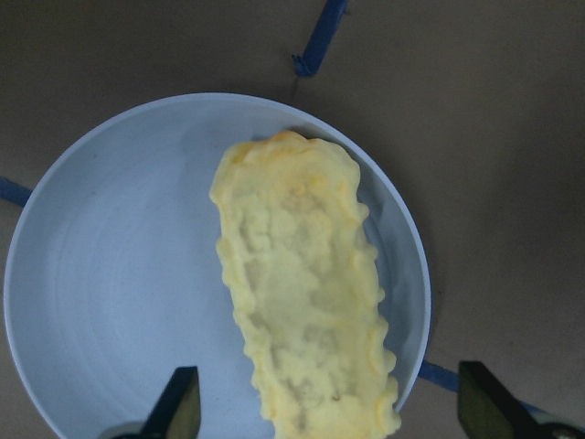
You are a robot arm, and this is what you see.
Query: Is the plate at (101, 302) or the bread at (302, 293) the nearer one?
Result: bread
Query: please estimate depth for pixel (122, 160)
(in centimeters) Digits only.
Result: 20.3
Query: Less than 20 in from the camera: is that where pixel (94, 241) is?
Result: yes
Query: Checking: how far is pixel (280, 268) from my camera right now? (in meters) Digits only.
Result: 0.177
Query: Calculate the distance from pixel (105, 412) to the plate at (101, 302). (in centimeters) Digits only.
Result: 5.7
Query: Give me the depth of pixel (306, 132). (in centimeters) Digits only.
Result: 19.6
